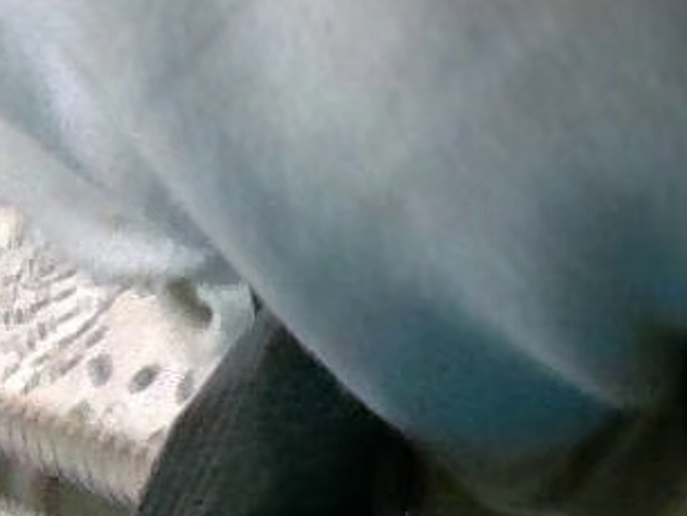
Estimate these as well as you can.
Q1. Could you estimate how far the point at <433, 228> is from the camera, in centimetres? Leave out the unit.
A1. 5.7

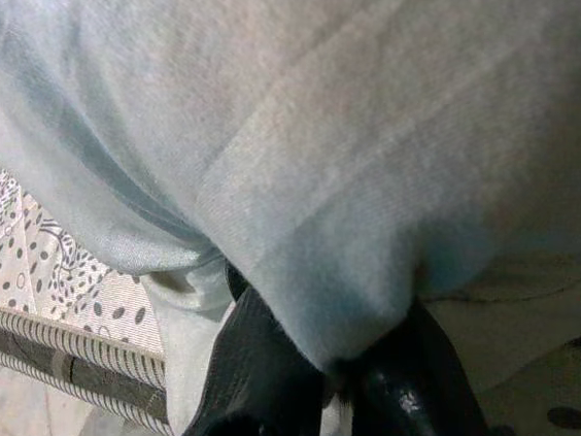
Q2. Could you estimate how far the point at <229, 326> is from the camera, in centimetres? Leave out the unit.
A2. 6.6

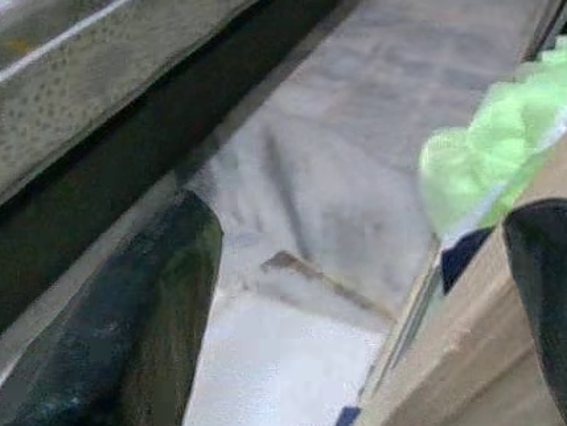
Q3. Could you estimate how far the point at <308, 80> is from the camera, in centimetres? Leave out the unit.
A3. 110.4

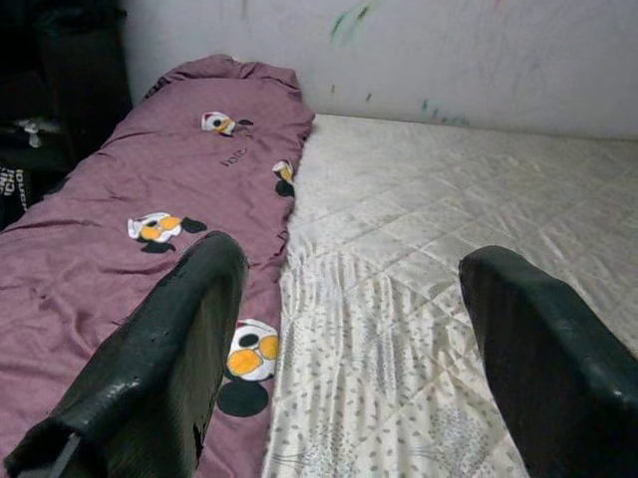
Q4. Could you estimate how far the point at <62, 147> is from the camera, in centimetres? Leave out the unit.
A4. 104.1

